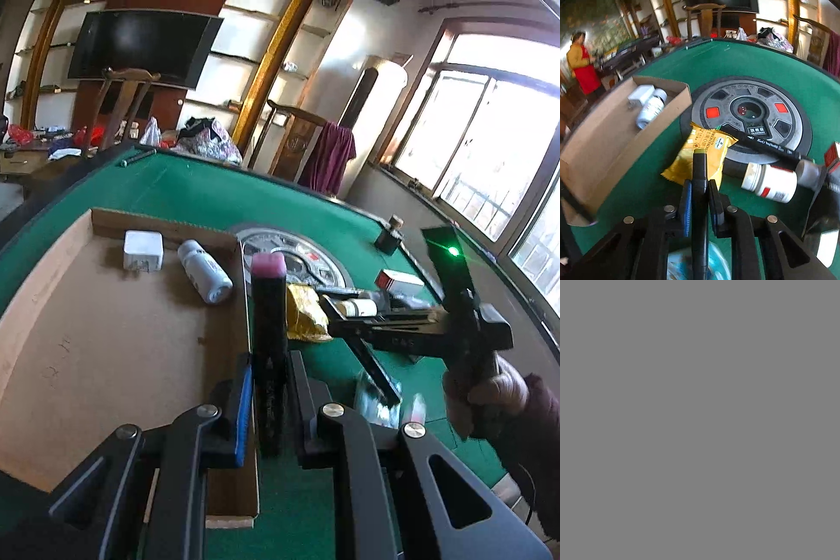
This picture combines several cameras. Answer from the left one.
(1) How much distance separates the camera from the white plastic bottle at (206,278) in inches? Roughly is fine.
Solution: Maybe 10 inches.
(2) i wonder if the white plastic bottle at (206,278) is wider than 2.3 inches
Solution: No.
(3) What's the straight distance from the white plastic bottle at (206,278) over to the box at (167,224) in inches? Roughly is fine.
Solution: 4 inches
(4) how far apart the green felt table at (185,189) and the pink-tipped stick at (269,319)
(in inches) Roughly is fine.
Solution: 18 inches or so.
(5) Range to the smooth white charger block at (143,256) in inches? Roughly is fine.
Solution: About 10 inches.
